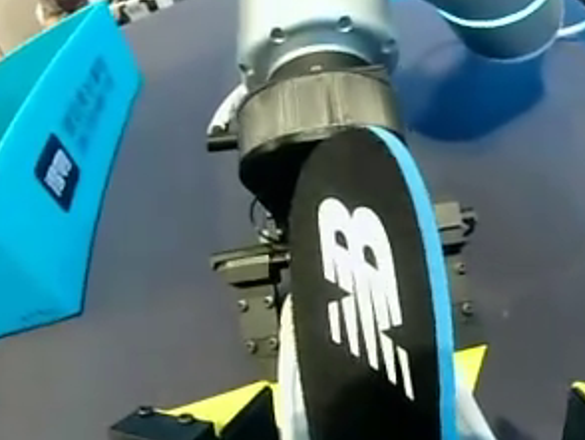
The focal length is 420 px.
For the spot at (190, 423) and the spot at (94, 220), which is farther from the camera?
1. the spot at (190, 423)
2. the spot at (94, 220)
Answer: 2
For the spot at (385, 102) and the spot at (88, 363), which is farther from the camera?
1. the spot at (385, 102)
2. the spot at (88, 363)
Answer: 2
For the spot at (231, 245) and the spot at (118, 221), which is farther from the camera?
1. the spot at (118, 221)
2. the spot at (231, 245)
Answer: 1
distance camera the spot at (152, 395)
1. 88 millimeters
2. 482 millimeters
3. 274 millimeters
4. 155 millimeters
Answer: 3
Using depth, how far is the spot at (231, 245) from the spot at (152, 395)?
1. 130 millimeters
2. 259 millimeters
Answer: 1
